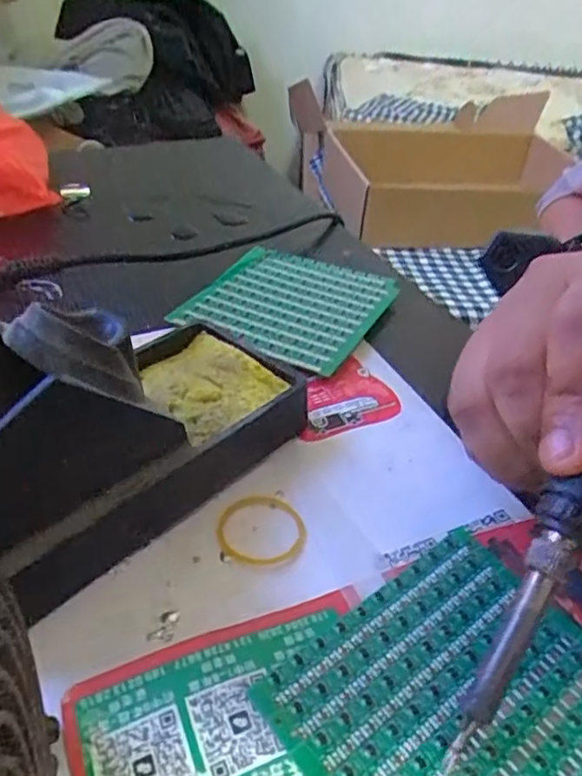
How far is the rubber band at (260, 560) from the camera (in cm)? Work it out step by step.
Edges: (215, 530), (307, 531)
Real span ≈ 3.3 cm
Span in pixels = sqrt((307 - 215)^2 + (531 - 530)^2) = 92 px
Focal length ≈ 620 px
Distance from the camera = focal length * real span / span in pixels = 620 * 3.3 / 92 = 22.2 cm
